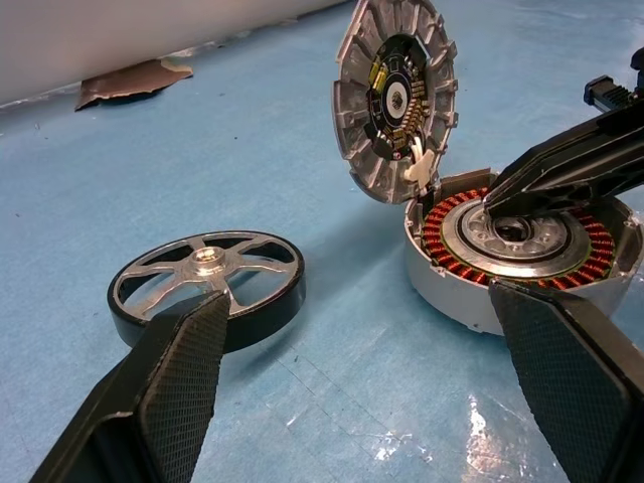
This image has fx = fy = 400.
camera range to the spot at <294, 140> (centimeters): 32.7
est. distance the spot at <420, 91> to the spot at <547, 236> (centimeters): 8.6
depth to the spot at <181, 225> (centimeters): 25.8
depth separation the spot at <547, 236> to the spot at <135, 192> (centimeters): 12.0
